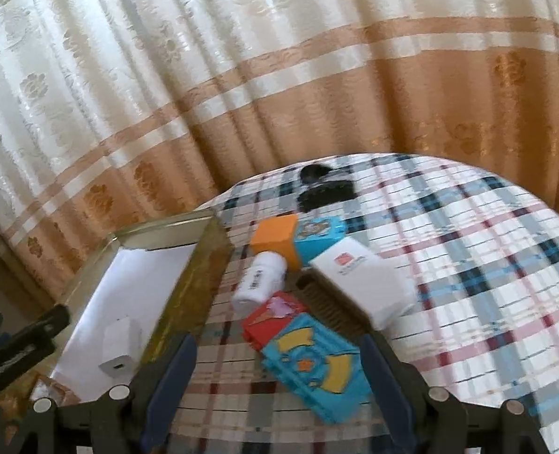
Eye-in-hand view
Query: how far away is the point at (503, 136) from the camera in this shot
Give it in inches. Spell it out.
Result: Eighteen inches.
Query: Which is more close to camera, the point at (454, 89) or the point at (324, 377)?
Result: The point at (324, 377).
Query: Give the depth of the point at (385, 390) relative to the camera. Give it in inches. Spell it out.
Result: Three inches.
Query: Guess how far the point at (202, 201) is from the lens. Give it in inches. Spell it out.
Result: Twenty-two inches.
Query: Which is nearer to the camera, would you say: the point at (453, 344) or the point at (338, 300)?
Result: The point at (453, 344).
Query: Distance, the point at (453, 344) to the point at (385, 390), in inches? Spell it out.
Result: Four inches.
